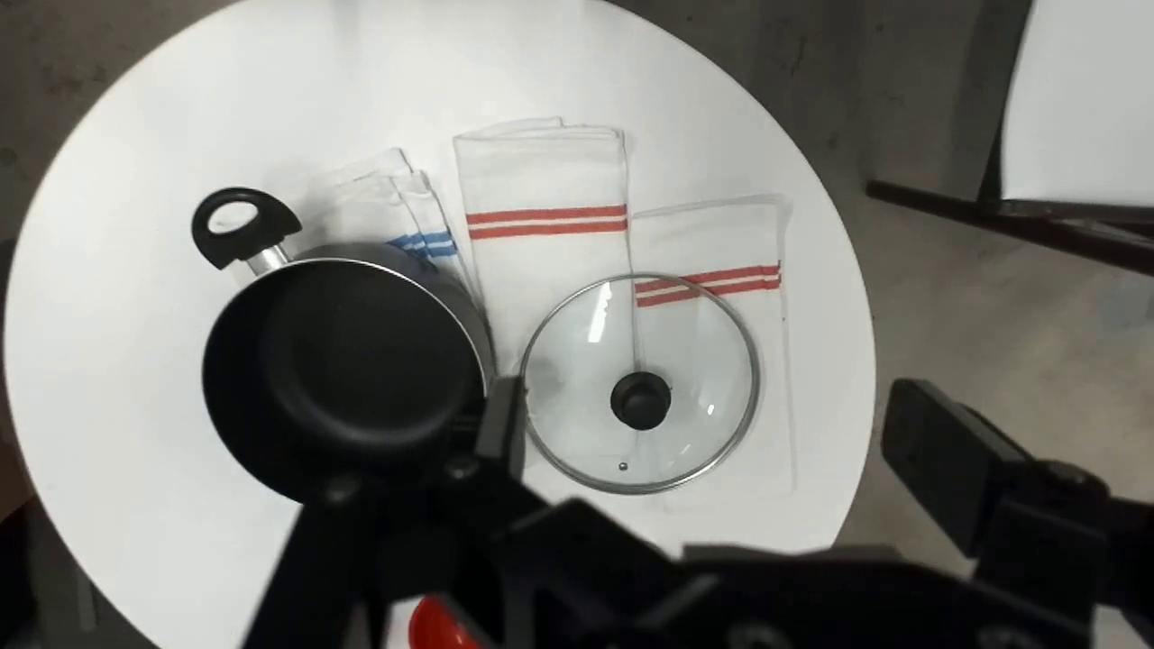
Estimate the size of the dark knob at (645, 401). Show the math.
Physical span ≈ 5.6 cm
Edge pixels: (615, 386), (667, 412)
Span in pixels = sqrt((667 - 615)^2 + (412 - 386)^2) = 58 px
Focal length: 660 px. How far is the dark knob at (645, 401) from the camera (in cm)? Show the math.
Distance from the camera = focal length * physical span / span in pixels = 660 * 5.6 / 58 = 63.7 cm
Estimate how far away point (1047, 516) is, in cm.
9.8
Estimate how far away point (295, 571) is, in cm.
8.9
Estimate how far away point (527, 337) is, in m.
0.663
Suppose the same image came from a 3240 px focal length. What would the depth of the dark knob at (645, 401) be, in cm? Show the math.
Distance from the camera = focal length * physical span / span in pixels = 3240 * 5.6 / 58 = 312.8 cm
